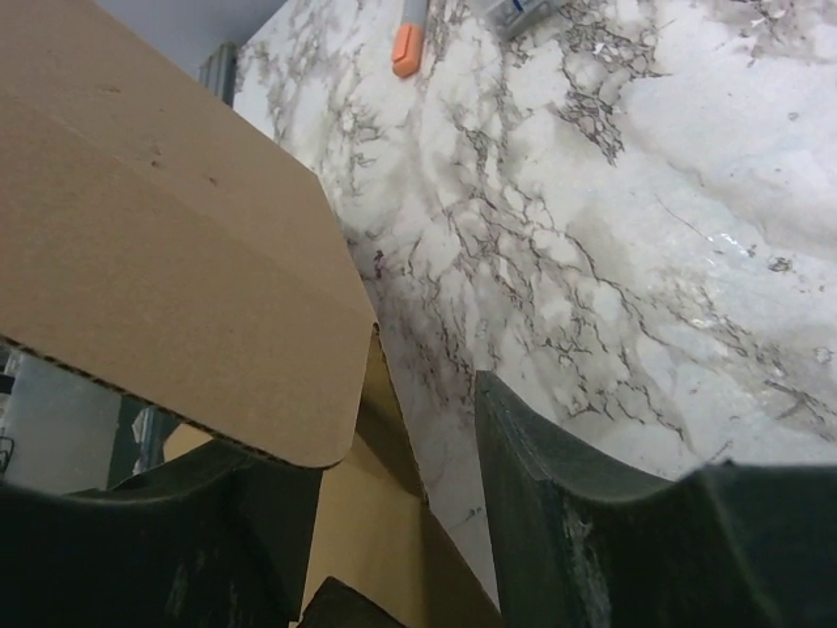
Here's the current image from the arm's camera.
Measured from the fingertips, the orange marker is 15 inches away.
